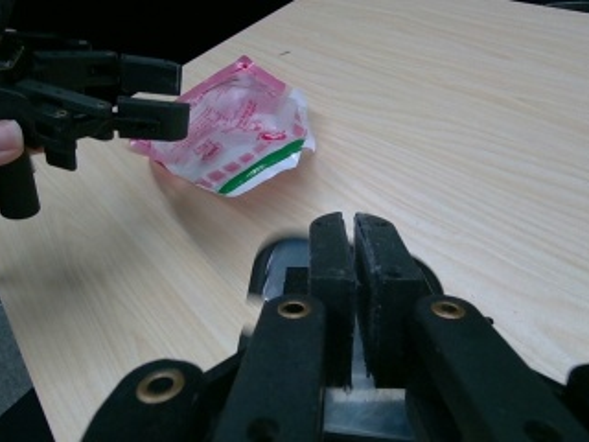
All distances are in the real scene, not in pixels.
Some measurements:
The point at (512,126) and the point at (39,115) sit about 0.333 meters from each other.
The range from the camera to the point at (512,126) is 0.326 meters.
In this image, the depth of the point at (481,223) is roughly 0.273 meters.
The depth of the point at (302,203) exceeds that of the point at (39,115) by 0.124 meters.
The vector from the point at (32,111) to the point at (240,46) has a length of 0.377 meters.
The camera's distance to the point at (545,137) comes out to 0.309 meters.
